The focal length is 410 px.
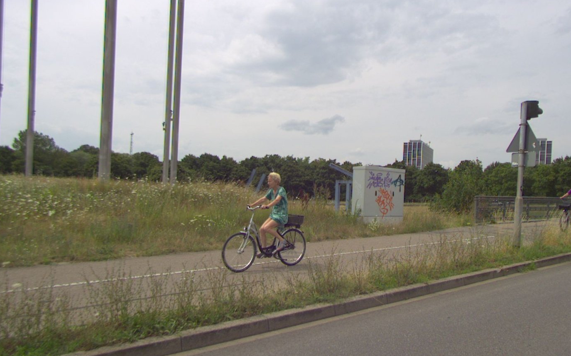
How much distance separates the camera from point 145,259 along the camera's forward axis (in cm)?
759

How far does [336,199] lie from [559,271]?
8085mm

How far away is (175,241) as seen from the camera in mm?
8911

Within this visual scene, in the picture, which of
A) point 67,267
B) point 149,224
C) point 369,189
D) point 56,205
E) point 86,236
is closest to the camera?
point 67,267

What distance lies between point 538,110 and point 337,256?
5.82 meters

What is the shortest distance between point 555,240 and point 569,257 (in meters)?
0.89

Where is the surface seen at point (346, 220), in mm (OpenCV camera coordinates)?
(1994, 1342, 13211)

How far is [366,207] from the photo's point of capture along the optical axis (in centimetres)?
1407

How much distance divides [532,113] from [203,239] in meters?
8.06

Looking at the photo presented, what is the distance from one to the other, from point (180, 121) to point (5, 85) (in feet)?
20.3

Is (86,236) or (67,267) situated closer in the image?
(67,267)

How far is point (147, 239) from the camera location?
30.4 ft

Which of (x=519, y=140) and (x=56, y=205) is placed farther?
(x=56, y=205)

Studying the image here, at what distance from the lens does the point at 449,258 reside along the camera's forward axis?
298 inches

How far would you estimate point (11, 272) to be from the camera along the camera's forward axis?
6384 millimetres

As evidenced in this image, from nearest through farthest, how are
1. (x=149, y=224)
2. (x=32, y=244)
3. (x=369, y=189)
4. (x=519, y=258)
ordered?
(x=32, y=244)
(x=519, y=258)
(x=149, y=224)
(x=369, y=189)

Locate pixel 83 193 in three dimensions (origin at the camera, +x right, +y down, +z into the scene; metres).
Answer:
(-6.23, 0.48, 13.01)

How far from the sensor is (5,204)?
1146 centimetres

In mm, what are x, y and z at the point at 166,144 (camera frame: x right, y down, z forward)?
(-6078, -1630, 21544)

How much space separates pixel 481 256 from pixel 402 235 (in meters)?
3.84

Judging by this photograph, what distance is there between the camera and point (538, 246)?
9307 mm

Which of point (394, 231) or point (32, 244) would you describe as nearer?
point (32, 244)

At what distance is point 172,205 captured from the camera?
12347 mm
